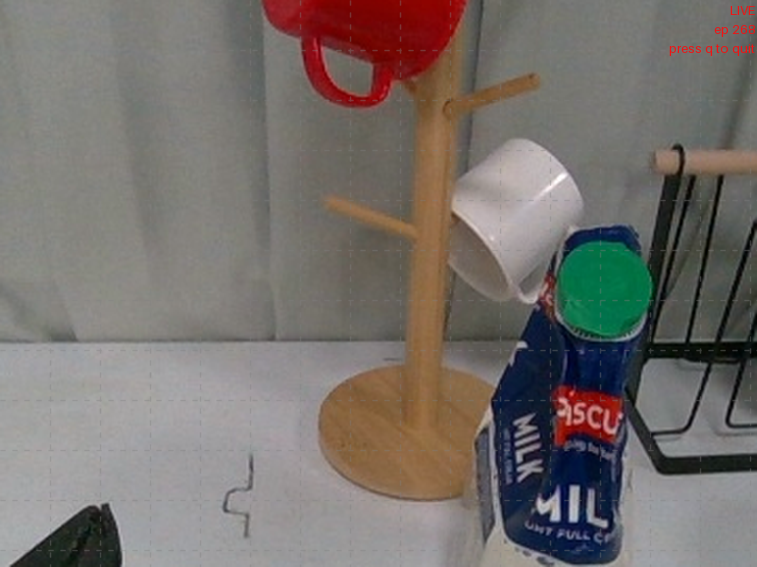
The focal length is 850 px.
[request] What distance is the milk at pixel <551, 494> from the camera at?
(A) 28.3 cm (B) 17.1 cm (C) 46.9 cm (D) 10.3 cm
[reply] (A) 28.3 cm
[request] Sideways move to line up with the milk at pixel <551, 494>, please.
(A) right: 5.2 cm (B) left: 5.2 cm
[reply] (A) right: 5.2 cm
